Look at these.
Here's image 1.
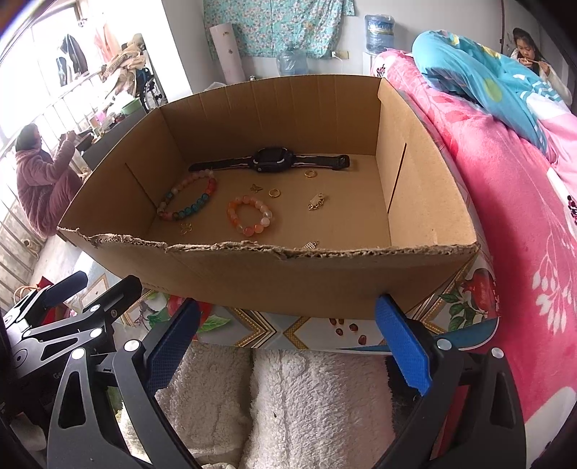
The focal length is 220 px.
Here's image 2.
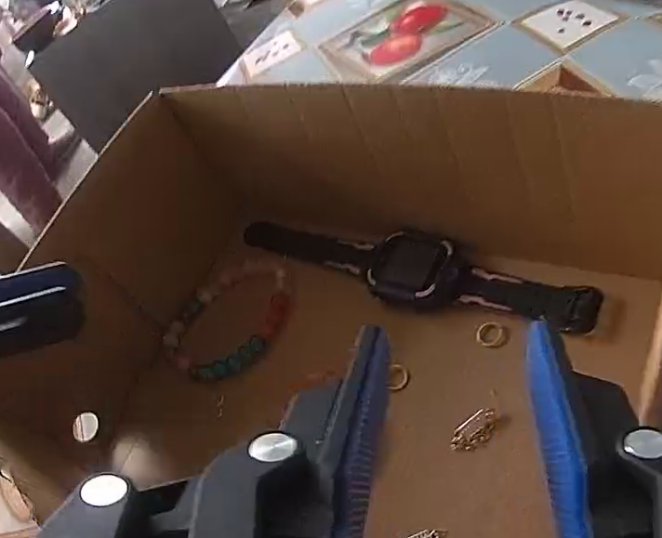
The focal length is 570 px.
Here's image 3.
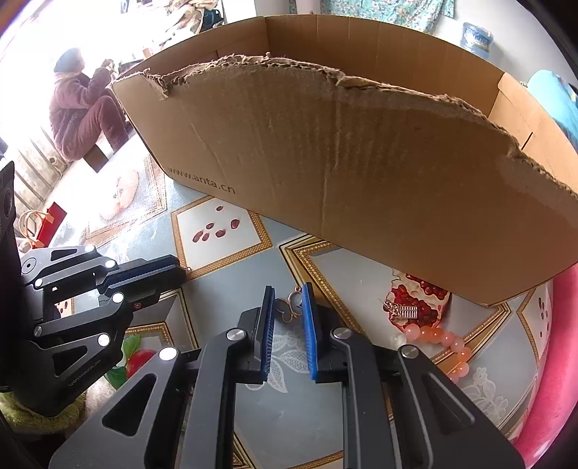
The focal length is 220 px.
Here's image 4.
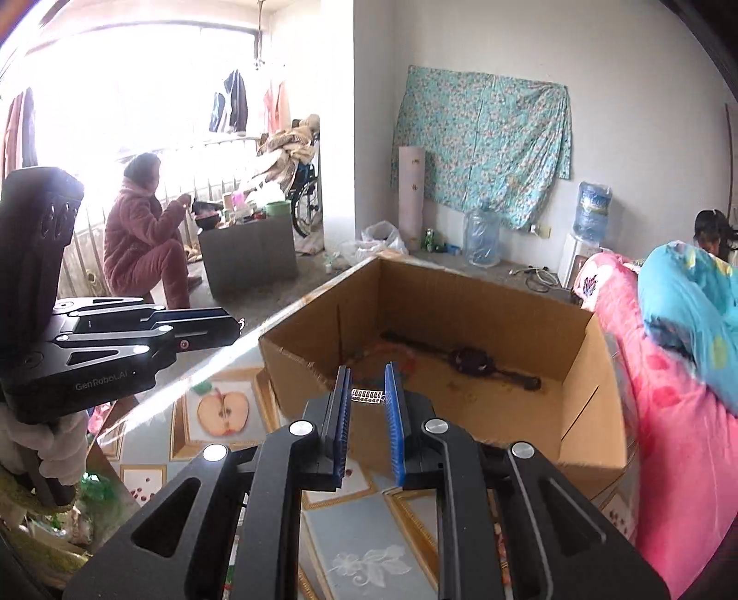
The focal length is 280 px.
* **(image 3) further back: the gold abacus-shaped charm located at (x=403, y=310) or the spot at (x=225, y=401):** the gold abacus-shaped charm located at (x=403, y=310)
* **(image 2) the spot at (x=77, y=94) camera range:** 56.9 in
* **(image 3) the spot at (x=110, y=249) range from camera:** 6.3 in
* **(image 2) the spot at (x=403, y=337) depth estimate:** 11.4 in
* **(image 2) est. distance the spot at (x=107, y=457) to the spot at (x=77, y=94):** 54.3 in
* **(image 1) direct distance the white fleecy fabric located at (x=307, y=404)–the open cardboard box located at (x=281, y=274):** 5.3 in
